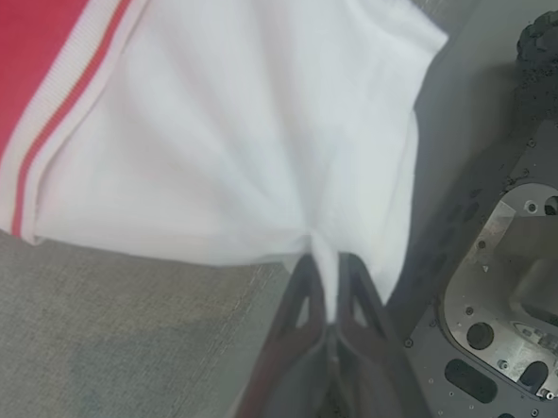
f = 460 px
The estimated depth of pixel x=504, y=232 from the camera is 35.2 centimeters.
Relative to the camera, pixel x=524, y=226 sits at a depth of 32.6 centimeters.
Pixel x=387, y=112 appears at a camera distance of 13.6 centimeters.
